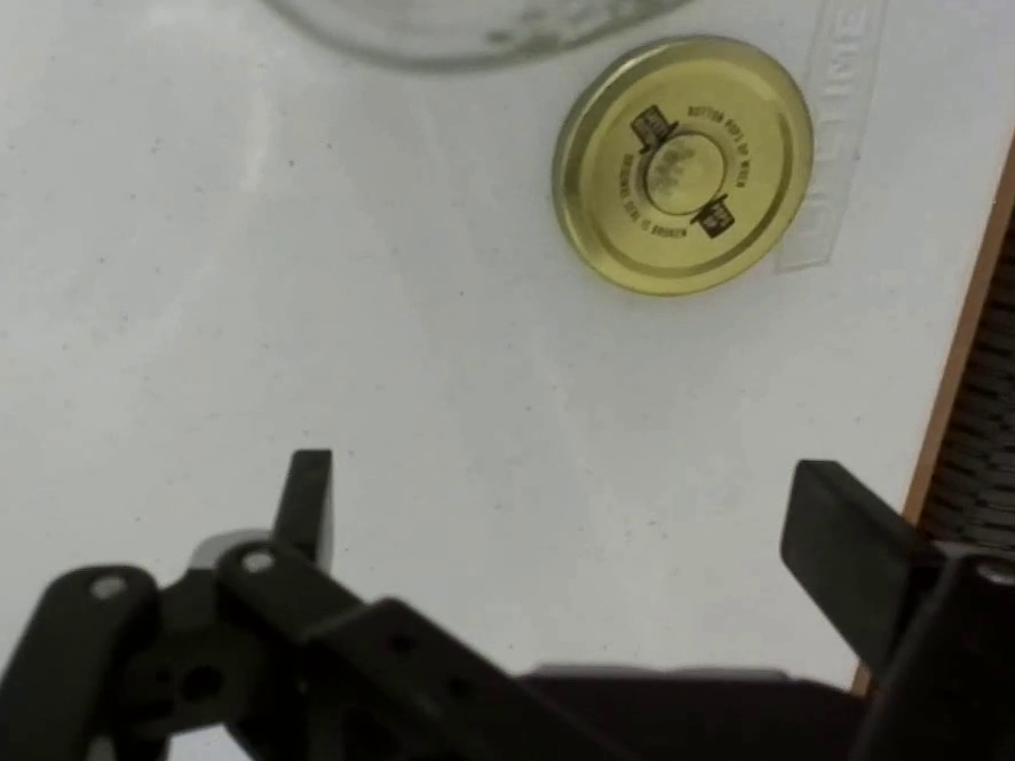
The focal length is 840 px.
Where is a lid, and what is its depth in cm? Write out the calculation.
Pixel: (683, 153)
Edges: (554, 166), (810, 166)
Span in the image = 810 - 554 = 256 px
Actual span ≈ 6.7 cm
Depth = focal length * actual span / span in the image = 840 * 6.7 / 256 = 22.0 cm
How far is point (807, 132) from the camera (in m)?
0.218
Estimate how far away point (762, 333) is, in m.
0.247
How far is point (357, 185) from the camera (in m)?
0.223
